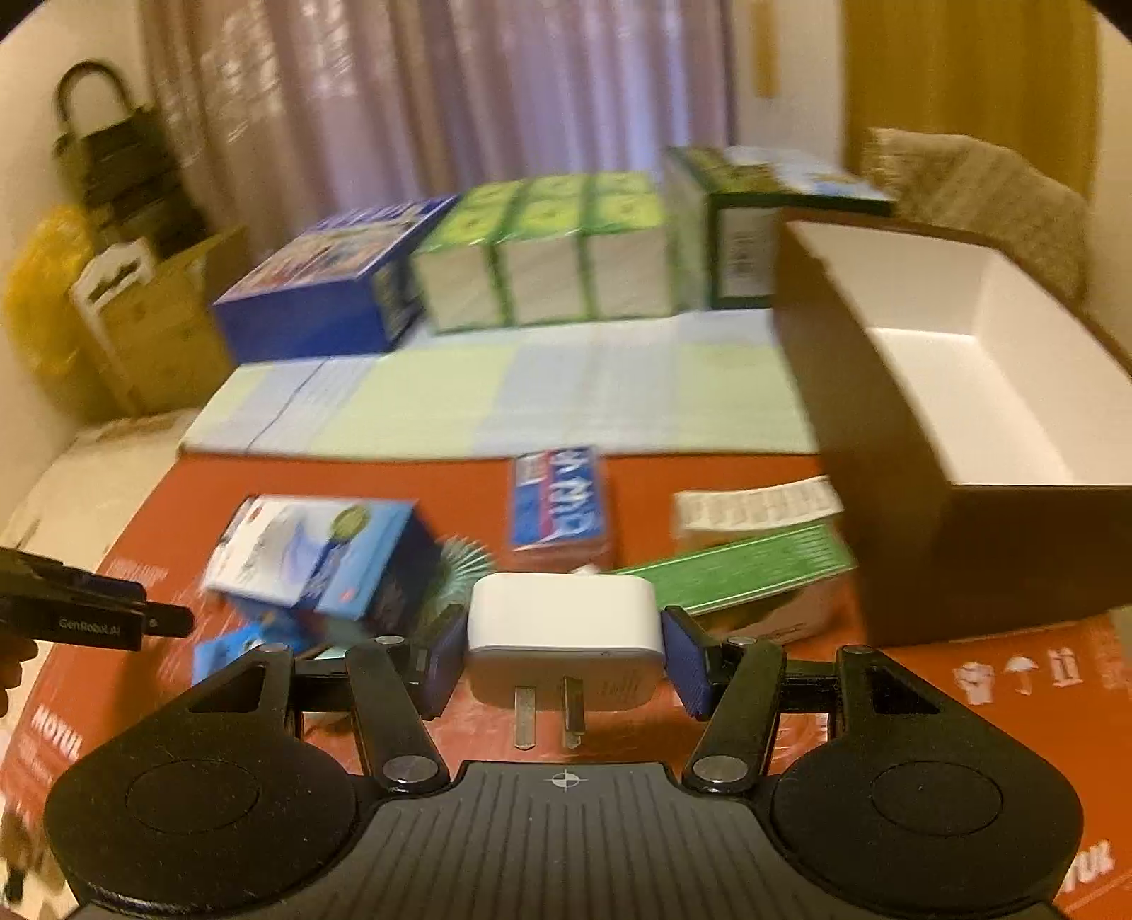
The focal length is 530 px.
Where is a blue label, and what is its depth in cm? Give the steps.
Pixel: (556, 499)
Edge pixels: (513, 501), (598, 492)
Span in the image = sqrt((598 - 513)^2 + (501 - 492)^2) = 85 px
Real span ≈ 4.8 cm
Distance from the camera = focal length * real span / span in the image = 530 * 4.8 / 85 = 29.9 cm
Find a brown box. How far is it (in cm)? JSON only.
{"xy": [973, 413], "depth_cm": 34.4}
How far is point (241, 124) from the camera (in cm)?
117.6
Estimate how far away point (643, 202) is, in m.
0.490
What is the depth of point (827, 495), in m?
0.253
